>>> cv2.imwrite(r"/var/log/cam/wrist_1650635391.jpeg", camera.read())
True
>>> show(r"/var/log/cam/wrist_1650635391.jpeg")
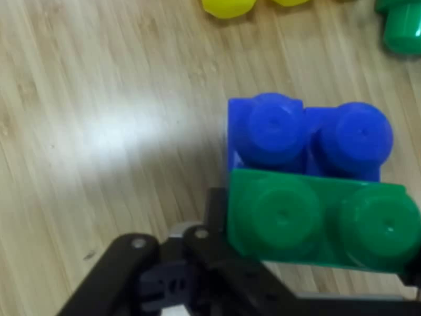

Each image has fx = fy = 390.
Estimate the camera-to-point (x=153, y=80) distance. about 0.194 metres
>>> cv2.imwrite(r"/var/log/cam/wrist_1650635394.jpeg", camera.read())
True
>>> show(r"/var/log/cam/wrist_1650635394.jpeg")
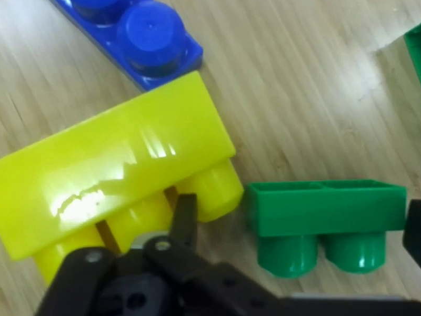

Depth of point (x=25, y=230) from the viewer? about 0.148 metres
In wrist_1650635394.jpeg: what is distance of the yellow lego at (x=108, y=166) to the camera about 0.152 metres
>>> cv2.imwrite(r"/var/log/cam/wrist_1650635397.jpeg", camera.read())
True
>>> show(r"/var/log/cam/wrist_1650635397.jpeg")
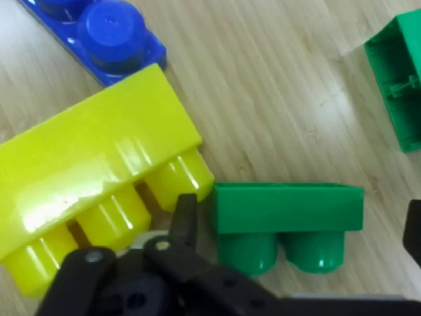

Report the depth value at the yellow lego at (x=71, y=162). about 0.153 metres
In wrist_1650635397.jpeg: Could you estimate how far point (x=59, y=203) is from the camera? about 0.151 metres
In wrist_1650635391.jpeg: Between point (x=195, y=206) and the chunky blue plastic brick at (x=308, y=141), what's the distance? about 0.073 metres
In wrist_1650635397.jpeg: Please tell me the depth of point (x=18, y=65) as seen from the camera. about 0.186 metres
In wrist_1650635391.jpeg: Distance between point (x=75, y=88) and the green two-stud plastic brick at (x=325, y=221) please about 0.134 metres
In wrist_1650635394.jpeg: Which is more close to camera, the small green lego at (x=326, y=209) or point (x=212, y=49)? the small green lego at (x=326, y=209)
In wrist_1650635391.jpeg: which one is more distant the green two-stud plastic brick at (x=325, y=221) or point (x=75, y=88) point (x=75, y=88)
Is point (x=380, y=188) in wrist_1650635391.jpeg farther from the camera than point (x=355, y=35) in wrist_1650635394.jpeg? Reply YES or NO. NO
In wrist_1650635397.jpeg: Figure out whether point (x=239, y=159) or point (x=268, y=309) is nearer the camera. point (x=268, y=309)
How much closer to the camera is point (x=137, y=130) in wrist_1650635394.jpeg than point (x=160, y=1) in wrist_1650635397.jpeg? 0.042 metres
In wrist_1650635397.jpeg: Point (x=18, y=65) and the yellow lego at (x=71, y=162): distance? about 0.066 metres
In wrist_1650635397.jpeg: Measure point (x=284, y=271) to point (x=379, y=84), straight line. about 0.110 metres
